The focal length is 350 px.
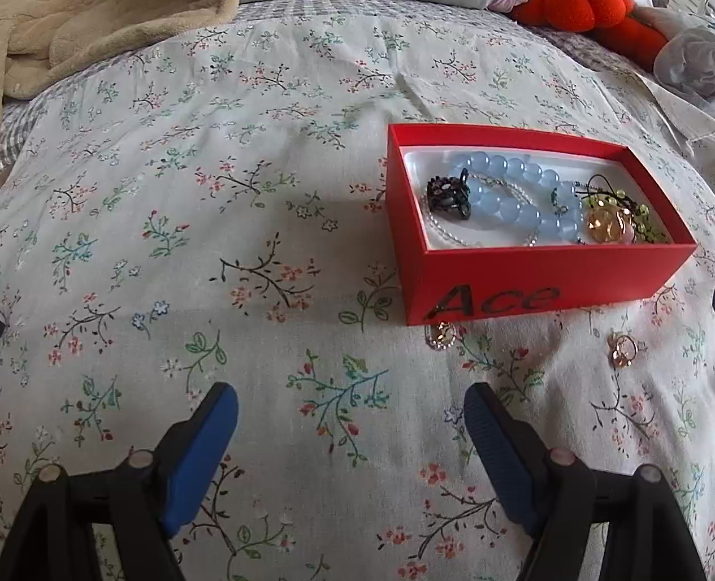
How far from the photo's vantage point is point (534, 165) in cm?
17.4

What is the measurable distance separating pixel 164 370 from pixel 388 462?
0.115 meters

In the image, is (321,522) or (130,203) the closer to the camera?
(321,522)

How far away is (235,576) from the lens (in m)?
0.101

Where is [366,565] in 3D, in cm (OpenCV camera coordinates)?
(0.5, 11.1, 10.8)

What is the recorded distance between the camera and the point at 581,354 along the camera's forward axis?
6.17 inches

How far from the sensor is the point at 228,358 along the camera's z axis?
0.158 m

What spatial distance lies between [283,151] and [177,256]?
4.44 inches

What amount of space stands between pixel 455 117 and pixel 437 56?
0.157 metres

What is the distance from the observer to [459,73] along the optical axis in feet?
1.133

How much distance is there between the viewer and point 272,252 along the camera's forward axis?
18.9 centimetres

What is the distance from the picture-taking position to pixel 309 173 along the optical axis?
21.7 cm

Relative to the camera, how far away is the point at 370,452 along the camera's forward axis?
13.9cm

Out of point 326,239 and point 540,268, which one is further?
point 326,239

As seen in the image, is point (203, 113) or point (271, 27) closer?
point (203, 113)

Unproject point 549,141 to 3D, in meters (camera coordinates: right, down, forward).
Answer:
(0.119, -0.093, 0.178)

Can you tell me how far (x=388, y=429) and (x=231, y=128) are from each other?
0.267 m

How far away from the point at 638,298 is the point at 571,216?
83 mm

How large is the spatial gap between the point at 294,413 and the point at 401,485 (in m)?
0.057

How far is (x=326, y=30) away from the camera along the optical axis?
0.334 meters

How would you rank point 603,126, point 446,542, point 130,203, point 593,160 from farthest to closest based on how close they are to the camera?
point 603,126, point 130,203, point 593,160, point 446,542

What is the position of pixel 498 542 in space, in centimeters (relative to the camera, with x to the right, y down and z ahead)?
(6.2, 10.8, 11.3)

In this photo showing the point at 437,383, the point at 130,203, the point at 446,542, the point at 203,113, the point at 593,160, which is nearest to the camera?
the point at 446,542
